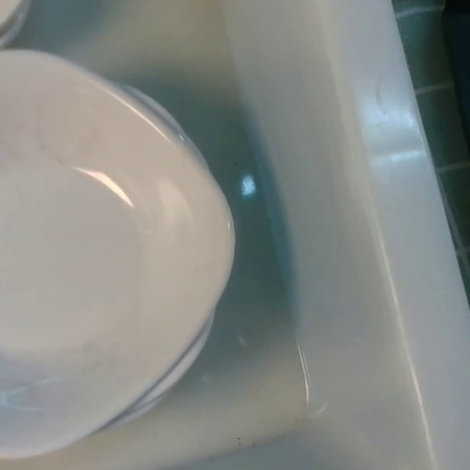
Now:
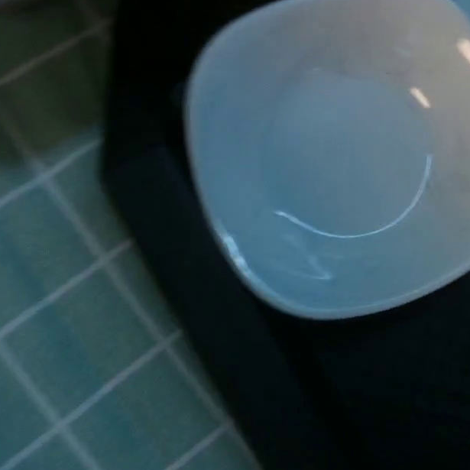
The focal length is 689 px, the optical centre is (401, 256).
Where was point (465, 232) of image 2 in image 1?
out of view
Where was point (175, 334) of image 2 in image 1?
[443, 166]
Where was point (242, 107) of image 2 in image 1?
out of view
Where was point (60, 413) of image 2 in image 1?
hidden
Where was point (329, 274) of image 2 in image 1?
out of view
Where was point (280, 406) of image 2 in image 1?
out of view
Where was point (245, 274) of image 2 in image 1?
out of view
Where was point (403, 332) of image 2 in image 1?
out of view
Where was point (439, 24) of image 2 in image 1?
out of view
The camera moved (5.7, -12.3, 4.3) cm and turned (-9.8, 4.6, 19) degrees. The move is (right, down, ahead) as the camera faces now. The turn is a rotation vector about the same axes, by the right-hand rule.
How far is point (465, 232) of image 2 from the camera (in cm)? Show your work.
Same point in image 1: out of view, so can't triangulate
Depth ~ 27.3 cm
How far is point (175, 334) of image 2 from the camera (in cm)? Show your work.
Same point in image 1: (443, 166)
Lens distortion: small
Corrected for the turn = (443, 166) rotated by (9.8, -4.6, -19) degrees = (336, 44)
Disparity in y = 44 - 334 = -290 px
Pixels from centre = 44 - 256 = -212 px
Depth = (focal length * move down - pixels from centre * move ahead) / disparity = (689 * (-12.3) - (-212) * 4.3) / (-290) = (-8474.7 - (-911.6)) / (-290) = -7563.1 / (-290) = 26.1 cm
